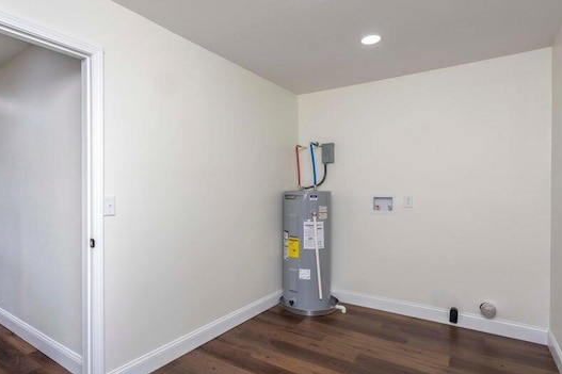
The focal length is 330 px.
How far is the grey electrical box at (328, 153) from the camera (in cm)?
369.1
